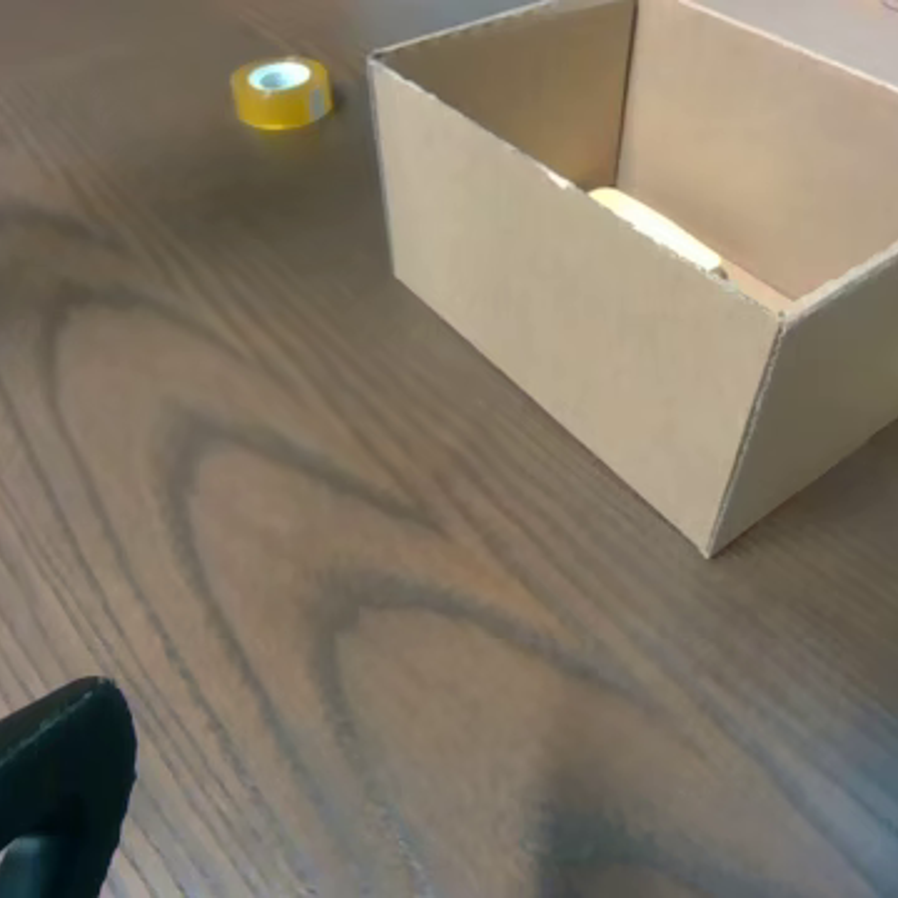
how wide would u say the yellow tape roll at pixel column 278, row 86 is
~55 mm
